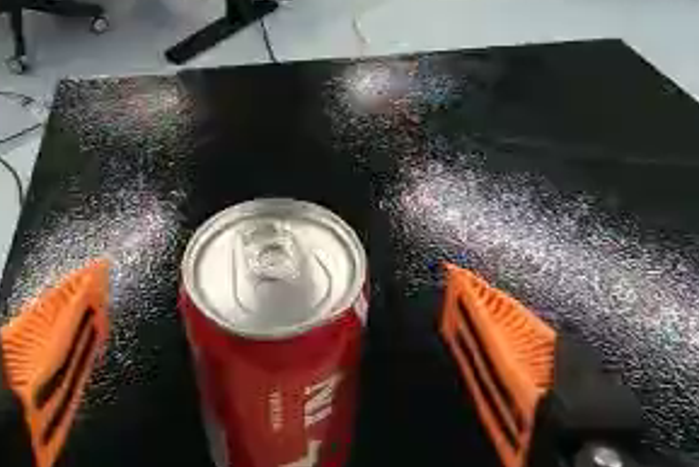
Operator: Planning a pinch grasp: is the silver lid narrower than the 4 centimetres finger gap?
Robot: No
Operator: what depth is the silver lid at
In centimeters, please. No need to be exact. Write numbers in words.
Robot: Seventeen centimetres
